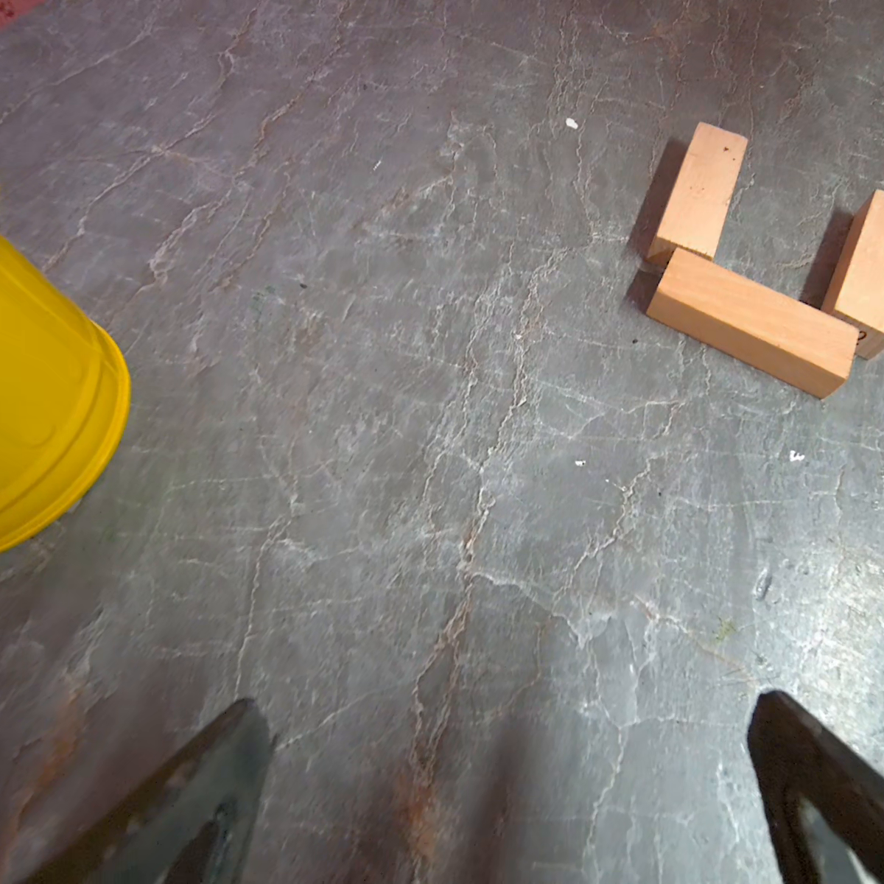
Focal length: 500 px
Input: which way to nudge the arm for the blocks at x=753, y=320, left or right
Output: right
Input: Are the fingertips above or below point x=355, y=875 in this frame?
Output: above
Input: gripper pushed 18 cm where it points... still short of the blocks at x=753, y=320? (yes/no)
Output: no
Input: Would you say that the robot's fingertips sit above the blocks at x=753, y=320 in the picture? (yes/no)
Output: no
